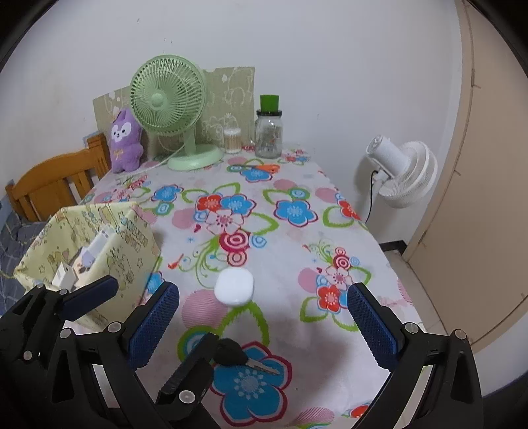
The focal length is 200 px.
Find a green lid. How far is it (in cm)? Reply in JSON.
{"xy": [269, 103], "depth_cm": 47.4}
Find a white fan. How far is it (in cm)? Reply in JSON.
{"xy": [403, 169], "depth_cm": 57.2}
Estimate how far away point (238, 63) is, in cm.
48.6
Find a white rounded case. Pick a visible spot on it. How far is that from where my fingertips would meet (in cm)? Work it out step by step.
Where the fingertips would meet: pixel (263, 282), depth ≈ 12.9 cm
White rounded case: pixel (234, 287), depth ≈ 23.0 cm
Ahead = object depth - fingertip depth = 23.0 - 12.9 = 10.1 cm
Right of the fingertips ≈ -3.4 cm
Down from the fingertips ≈ 3.6 cm
Straight-line distance = √(ahead² + right² + down²) = √(10.1² + (-3.4)² + 3.6²) = 11.2 cm
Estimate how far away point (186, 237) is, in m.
0.318
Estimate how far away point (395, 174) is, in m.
0.601
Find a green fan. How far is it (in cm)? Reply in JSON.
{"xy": [171, 108], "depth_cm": 37.6}
